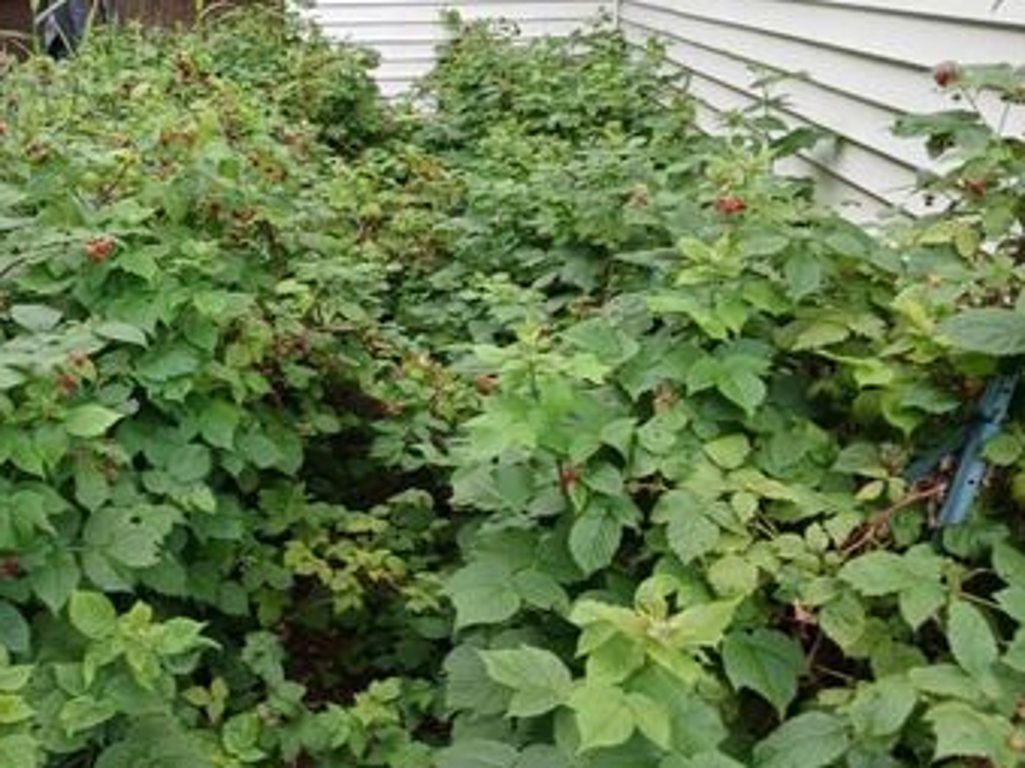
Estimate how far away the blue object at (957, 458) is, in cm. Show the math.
Edges: (1005, 371), (937, 528)
Actual span: about 24.8 cm
Span in the image = sqrt((1005 - 937)^2 + (528 - 371)^2) = 171 px
Focal length: about 1080 px
Distance = focal length * actual span / span in the image = 1080 * 24.8 / 171 = 156.6 cm
